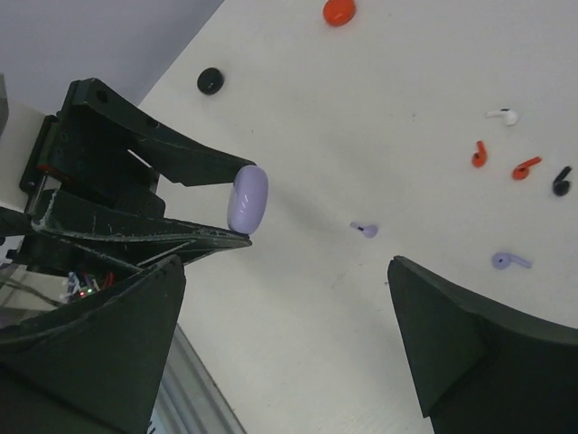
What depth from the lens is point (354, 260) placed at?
0.404m

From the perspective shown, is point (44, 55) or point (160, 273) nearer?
point (160, 273)

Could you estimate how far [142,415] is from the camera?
10.5cm

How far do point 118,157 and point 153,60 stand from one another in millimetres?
623

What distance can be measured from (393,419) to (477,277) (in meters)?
0.162

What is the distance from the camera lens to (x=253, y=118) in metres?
0.546

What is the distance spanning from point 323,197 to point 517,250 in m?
0.217

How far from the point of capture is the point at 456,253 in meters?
0.360

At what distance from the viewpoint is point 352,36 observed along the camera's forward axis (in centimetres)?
51.1

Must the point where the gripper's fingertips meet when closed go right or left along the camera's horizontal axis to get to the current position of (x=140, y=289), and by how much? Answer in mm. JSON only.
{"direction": "left", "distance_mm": 43}

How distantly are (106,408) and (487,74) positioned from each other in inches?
18.57

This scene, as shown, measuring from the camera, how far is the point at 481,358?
78 mm

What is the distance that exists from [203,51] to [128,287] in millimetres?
658

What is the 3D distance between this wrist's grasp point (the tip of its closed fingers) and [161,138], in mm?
137

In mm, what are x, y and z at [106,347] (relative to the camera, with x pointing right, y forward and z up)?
(-45, 84, -31)

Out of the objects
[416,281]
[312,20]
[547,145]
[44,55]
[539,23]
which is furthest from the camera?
[44,55]

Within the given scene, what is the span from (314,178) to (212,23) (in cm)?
43.0

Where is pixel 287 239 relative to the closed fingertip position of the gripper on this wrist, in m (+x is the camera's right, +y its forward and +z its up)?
(-0.002, 0.303, -0.007)

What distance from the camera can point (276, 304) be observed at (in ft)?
1.413

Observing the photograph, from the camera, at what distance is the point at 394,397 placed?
34.4 centimetres

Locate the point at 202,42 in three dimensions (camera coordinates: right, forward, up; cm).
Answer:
(-16.8, 66.9, 34.0)

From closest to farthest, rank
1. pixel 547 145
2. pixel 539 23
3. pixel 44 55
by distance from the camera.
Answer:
1. pixel 547 145
2. pixel 539 23
3. pixel 44 55

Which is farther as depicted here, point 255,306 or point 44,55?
point 44,55

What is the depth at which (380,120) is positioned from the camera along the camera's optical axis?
447 millimetres

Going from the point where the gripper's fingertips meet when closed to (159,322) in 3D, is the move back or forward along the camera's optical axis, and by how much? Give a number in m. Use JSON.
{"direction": "back", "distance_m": 0.031}

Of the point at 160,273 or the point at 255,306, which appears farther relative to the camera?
the point at 255,306

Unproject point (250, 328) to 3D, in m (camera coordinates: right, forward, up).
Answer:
(-0.049, 0.436, -0.135)
